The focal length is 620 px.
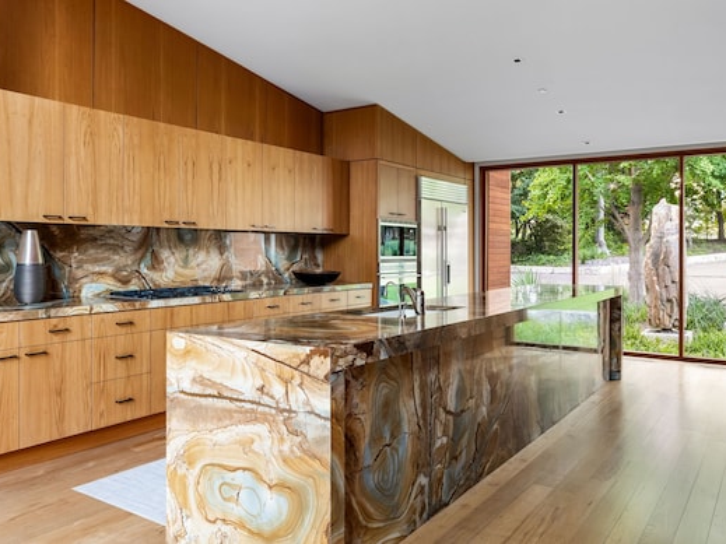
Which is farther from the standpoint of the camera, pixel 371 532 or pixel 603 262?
pixel 603 262

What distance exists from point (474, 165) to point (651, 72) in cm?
318

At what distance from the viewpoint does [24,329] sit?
342 centimetres

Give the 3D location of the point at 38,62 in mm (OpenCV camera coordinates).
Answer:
(-2086, -1351, 4102)

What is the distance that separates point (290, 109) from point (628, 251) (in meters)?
3.98

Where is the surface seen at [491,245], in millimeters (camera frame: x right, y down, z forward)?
(1634, -337, 7844)

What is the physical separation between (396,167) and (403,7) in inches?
91.2

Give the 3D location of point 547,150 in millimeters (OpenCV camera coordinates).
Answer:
(2076, -1367, 6927)

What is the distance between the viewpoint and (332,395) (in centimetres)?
201

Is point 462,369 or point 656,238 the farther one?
point 656,238

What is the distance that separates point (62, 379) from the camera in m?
3.61

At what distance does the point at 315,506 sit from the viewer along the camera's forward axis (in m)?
2.05

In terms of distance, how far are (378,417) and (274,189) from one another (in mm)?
3520

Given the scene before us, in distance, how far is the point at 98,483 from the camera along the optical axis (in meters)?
3.25

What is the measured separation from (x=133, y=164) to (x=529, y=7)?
282 cm

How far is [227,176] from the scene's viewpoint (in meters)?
5.03

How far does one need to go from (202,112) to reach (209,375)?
3.44 metres

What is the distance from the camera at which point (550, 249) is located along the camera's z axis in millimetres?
7412

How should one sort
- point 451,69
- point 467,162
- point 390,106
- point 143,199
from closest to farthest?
point 143,199, point 451,69, point 390,106, point 467,162

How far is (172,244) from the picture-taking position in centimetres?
504

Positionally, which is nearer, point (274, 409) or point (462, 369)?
point (274, 409)

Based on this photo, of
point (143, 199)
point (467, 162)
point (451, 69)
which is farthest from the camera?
point (467, 162)

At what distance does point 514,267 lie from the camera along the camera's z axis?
771 cm
